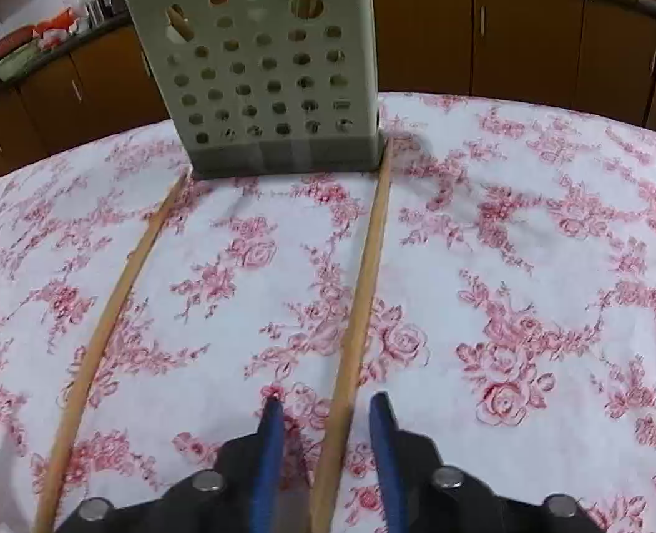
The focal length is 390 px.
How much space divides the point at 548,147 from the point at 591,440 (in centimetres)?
21.6

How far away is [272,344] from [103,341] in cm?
8.7

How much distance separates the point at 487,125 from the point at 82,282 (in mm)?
300

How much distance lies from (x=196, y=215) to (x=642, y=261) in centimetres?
25.9

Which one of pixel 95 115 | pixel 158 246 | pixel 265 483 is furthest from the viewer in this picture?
pixel 95 115

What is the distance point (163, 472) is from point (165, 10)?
219mm

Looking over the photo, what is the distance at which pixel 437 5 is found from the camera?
1.00 meters

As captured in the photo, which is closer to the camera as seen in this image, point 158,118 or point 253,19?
point 253,19

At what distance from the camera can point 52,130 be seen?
1372mm

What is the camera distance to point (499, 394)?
122mm

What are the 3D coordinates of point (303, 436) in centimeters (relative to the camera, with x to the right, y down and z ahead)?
(-0.9, 5.7, 12.1)

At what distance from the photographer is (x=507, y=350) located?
134 mm

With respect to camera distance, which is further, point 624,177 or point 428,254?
point 624,177

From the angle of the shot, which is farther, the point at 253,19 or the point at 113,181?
the point at 113,181

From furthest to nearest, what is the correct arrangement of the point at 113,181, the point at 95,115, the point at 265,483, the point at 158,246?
the point at 95,115
the point at 113,181
the point at 158,246
the point at 265,483

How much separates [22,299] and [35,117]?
1.77 m

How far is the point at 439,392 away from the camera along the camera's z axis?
126 mm

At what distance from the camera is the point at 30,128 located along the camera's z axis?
1.32 m

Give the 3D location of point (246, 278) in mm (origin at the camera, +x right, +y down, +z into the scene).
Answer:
(-38, 5, 175)

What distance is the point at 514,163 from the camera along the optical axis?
22.6 cm

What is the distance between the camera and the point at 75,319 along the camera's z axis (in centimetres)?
17.3

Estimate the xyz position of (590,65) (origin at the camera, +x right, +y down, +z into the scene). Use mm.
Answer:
(947, -776, 1019)

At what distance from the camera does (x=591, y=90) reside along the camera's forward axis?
108.9 centimetres
